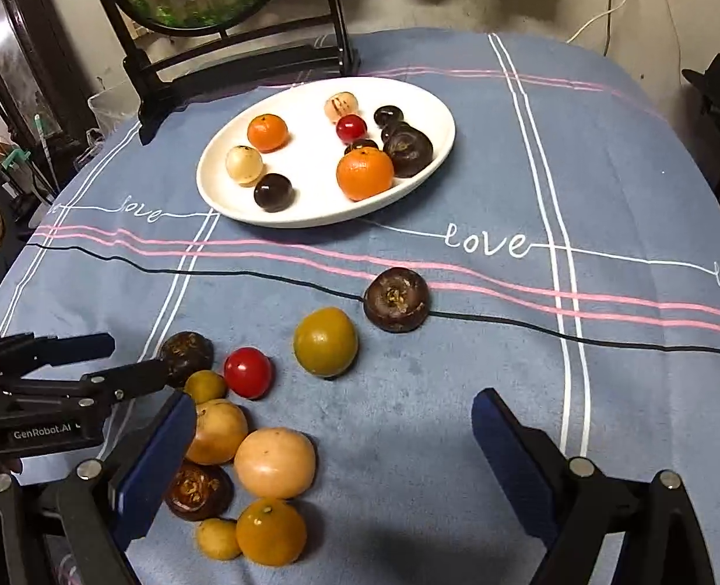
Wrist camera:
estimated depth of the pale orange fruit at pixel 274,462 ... 6.6 inches
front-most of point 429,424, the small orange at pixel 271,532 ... the small orange at pixel 271,532
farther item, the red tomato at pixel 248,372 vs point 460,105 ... point 460,105
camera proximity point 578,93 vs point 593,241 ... point 593,241
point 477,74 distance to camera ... 15.2 inches
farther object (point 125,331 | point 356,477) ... point 125,331
